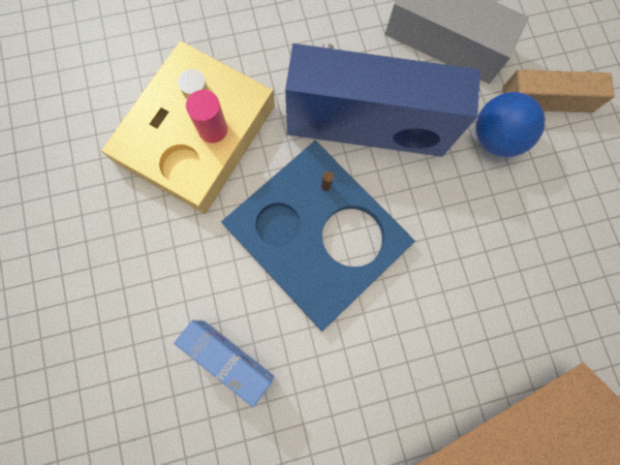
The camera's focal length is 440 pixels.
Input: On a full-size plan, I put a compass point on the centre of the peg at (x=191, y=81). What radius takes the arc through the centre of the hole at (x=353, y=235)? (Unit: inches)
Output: 5.7 inches.
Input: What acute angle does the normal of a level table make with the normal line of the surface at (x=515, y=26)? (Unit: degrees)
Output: 0 deg.
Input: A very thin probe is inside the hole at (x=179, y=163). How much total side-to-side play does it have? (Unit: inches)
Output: 1.0 inches.
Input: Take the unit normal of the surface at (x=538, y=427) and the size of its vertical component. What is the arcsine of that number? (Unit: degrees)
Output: 60 deg.
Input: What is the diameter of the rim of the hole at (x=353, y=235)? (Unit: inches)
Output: 1.6 inches.
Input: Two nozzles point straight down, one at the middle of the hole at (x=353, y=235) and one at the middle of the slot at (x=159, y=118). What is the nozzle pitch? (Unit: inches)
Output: 5.9 inches.
